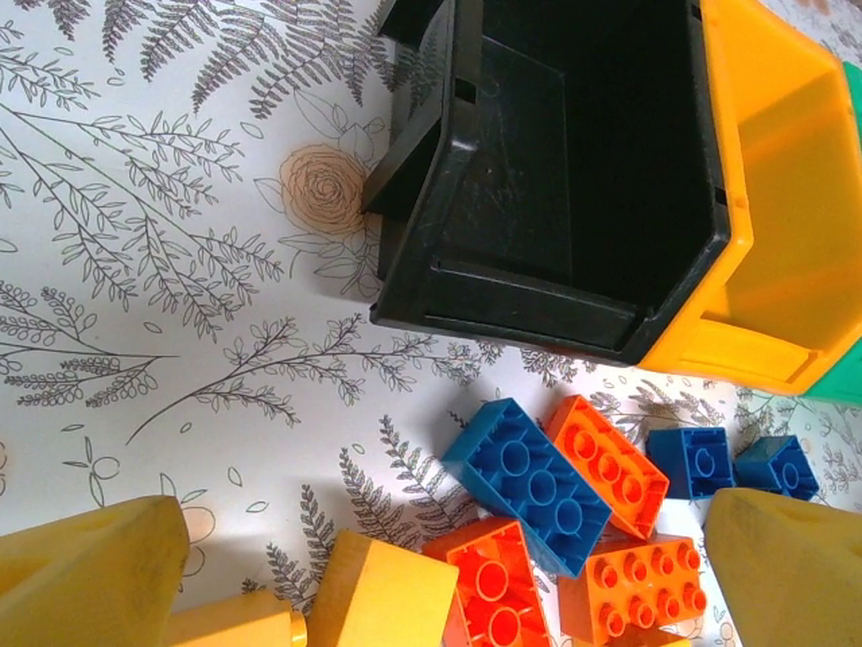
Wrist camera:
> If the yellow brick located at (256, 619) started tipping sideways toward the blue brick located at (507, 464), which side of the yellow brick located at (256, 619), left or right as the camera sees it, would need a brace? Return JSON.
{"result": "right"}
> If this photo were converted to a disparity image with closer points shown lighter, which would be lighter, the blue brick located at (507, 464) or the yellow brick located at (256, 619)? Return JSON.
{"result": "the yellow brick"}
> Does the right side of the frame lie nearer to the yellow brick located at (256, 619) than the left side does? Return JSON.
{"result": "no"}
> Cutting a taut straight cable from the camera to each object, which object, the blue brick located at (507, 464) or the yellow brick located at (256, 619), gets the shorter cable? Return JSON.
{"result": "the yellow brick"}
